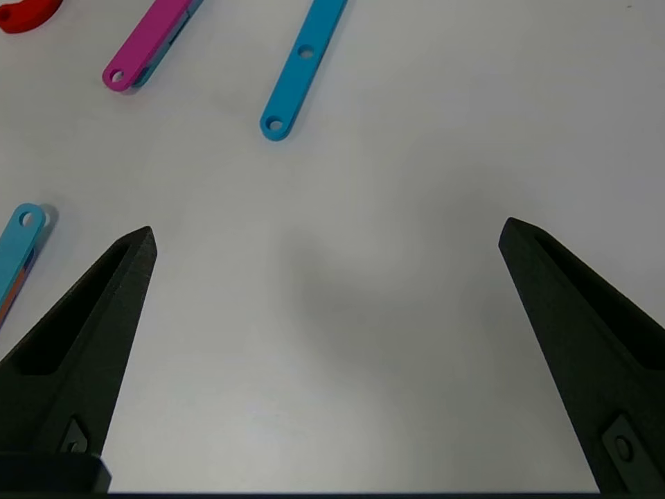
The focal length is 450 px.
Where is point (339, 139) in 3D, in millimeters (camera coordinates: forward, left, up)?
(266, -3, 64)

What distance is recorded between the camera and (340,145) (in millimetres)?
265

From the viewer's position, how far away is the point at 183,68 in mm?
281

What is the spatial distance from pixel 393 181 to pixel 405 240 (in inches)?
1.39

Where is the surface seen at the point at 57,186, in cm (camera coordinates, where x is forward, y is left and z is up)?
(26.5, 17.0, 3.9)

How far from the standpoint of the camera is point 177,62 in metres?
0.282

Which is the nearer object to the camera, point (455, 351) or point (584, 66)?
point (455, 351)

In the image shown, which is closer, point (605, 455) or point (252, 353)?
point (605, 455)

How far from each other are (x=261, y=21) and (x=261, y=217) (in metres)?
0.131

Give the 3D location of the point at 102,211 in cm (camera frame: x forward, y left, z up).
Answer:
(26.0, 13.9, 2.3)

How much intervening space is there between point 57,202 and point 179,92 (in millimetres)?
101

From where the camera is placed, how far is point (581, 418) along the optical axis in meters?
0.096

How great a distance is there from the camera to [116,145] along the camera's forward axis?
270 millimetres

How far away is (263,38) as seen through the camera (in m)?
0.284

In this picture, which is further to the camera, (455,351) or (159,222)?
(159,222)

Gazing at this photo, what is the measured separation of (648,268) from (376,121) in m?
0.161

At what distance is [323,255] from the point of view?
0.250 m

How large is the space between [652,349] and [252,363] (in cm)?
18.5

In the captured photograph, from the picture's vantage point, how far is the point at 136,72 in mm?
268

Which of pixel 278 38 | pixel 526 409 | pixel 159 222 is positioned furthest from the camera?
pixel 278 38

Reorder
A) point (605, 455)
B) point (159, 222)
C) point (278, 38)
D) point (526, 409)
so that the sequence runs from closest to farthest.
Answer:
point (605, 455)
point (526, 409)
point (159, 222)
point (278, 38)

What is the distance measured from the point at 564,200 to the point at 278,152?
0.524ft

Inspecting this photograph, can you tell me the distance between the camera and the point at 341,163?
10.32 inches
